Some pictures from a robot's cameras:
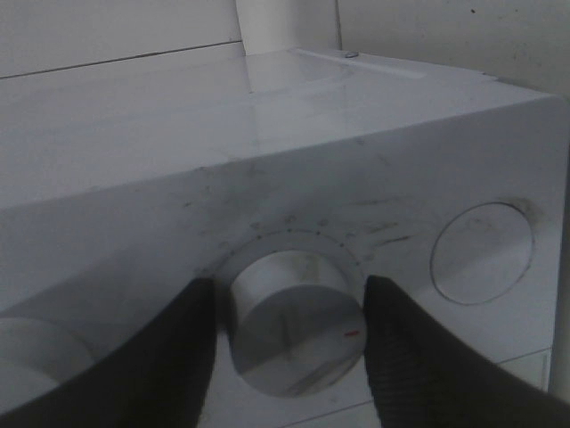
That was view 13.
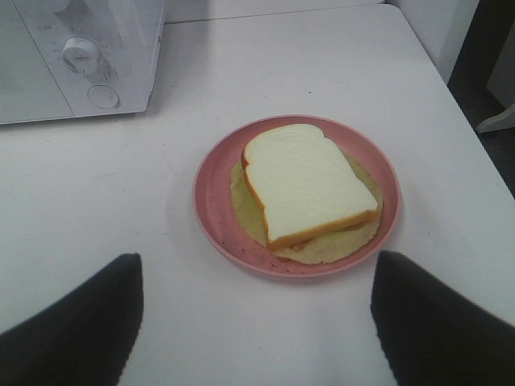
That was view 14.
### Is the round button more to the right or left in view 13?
right

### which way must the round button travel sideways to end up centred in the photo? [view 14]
right

